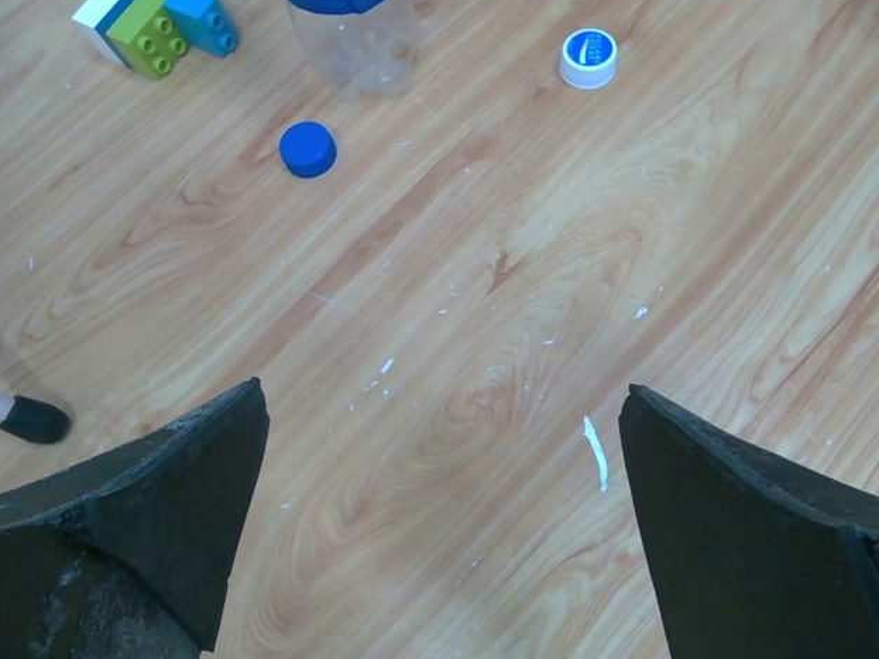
Using screen coordinates where y increases downward, is the dy needed to move a cursor from the bottle at x=353, y=17 to the blue cap at x=308, y=143 positive or negative?
(A) positive (B) negative
(A)
If you crop this photo a little at a time from the bottom edge, which of the bottle at x=353, y=17 or the blue cap at x=308, y=143 gets cut off first?
(A) the blue cap (B) the bottle
(A)
